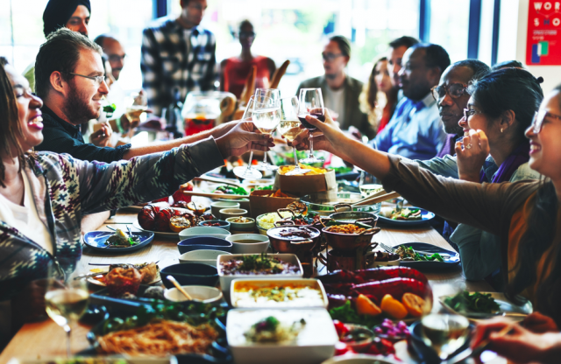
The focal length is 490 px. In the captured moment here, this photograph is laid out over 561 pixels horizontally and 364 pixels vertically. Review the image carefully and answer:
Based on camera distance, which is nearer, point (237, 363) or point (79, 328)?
point (237, 363)

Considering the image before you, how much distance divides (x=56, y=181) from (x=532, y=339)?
4.78 feet

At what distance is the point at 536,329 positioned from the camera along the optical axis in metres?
1.10

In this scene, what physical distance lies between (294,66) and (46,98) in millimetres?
4922

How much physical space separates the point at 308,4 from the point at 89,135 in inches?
169

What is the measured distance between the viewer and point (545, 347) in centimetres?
97

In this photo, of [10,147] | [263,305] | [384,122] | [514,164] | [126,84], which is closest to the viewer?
[263,305]

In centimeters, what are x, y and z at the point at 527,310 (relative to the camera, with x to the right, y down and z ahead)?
(63, 33, 125)

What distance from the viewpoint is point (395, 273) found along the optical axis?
4.64ft

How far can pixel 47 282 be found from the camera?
1.03m

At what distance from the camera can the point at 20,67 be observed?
4207mm

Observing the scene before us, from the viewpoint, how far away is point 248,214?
2412 mm

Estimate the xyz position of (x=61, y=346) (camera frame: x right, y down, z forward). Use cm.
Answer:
(-51, 38, 114)

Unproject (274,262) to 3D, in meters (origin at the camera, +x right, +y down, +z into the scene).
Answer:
(-0.02, 0.23, 1.41)

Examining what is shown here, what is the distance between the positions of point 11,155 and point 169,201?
1.26m

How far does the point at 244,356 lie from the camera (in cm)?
96

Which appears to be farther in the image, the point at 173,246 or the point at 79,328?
the point at 173,246

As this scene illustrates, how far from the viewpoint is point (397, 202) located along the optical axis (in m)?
2.53

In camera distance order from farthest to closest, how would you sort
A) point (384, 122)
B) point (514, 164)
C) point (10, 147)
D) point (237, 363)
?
point (384, 122) → point (514, 164) → point (10, 147) → point (237, 363)

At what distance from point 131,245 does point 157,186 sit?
249 millimetres

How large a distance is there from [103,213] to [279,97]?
103cm

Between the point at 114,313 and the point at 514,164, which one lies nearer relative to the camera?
the point at 114,313

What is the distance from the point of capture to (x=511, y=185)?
4.89 ft
